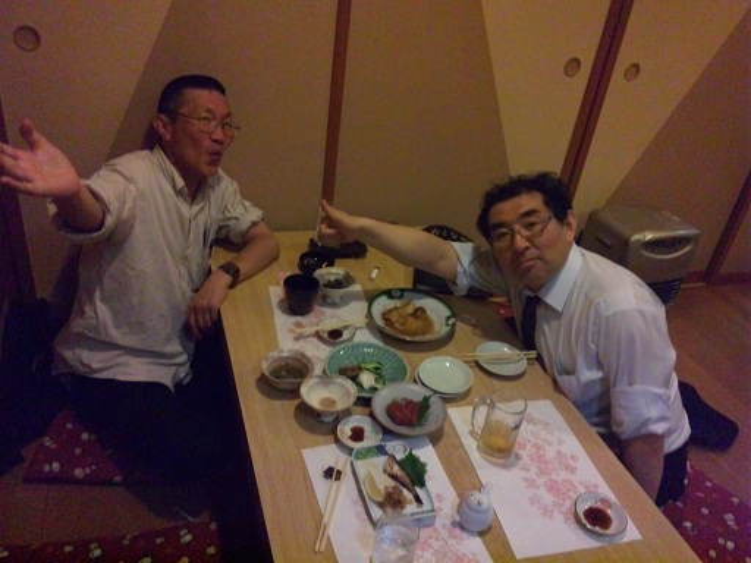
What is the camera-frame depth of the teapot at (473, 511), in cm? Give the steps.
Edge pixels: (483, 485), (483, 531)
Actual size across the view ≈ 8.4 cm
Size in pixels = 531 - 485 = 46 px
Focal length ≈ 630 px
Distance from the camera = focal length * actual size / size in pixels = 630 * 8.4 / 46 = 115.0 cm
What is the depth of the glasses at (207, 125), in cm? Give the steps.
Edge pixels: (177, 116), (241, 129)
Actual size across the view ≈ 16.3 cm
Size in pixels = sqrt((241 - 177)^2 + (129 - 116)^2) = 65 px
Distance from the camera = focal length * actual size / size in pixels = 630 * 16.3 / 65 = 158.0 cm
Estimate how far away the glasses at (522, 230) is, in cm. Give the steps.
Edge pixels: (489, 241), (549, 223)
Actual size across the view ≈ 13.2 cm
Size in pixels = sqrt((549 - 489)^2 + (241 - 223)^2) = 63 px
Distance from the camera = focal length * actual size / size in pixels = 630 * 13.2 / 63 = 132.0 cm
